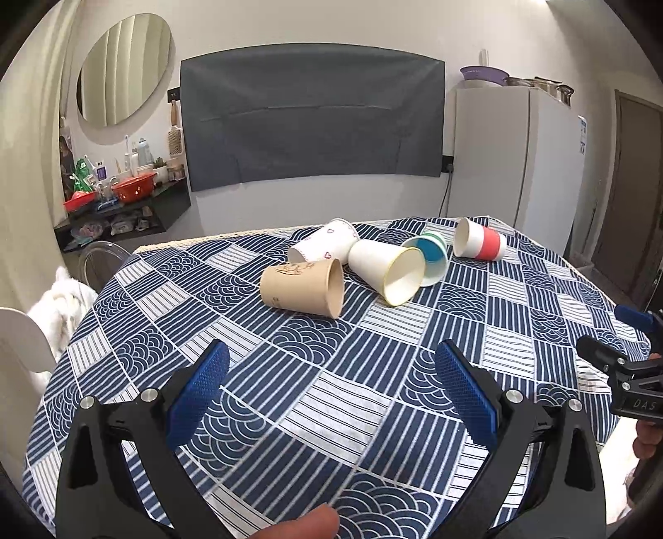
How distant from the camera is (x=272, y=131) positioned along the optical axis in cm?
90.0

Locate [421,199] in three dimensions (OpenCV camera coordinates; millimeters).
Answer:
(453, -352, 1174)

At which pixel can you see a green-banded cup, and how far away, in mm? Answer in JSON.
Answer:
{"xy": [431, 255], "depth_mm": 336}

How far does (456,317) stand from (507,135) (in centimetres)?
87.8

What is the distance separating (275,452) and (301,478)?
0.031m

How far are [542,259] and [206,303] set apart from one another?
2.164ft

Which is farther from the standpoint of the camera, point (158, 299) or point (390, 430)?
point (158, 299)

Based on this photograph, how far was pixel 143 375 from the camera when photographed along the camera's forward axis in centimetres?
20.5

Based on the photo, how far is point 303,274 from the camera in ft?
0.896

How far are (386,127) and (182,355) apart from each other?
109.8 cm

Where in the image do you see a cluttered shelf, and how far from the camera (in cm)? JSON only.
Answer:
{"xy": [120, 199], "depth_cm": 62.9}

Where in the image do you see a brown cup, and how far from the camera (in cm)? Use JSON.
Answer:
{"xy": [303, 290], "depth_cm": 26.9}

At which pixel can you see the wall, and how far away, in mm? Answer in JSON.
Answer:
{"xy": [310, 200], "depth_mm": 1085}

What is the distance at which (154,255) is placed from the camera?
1.457 feet

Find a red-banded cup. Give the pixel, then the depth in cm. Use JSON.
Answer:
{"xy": [479, 245], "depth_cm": 38.8}

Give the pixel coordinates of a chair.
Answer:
(25, 344)

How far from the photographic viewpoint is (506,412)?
0.058 metres

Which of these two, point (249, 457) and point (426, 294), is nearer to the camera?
point (249, 457)

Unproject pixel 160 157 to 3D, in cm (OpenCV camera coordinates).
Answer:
(-73.0, -48.4, 83.5)

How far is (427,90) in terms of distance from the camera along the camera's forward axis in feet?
2.927

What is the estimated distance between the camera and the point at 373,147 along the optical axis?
100.3 centimetres

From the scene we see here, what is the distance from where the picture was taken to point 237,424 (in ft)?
0.584

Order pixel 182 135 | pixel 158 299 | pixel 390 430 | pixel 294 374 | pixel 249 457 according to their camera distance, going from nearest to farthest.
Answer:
pixel 249 457 → pixel 390 430 → pixel 294 374 → pixel 158 299 → pixel 182 135
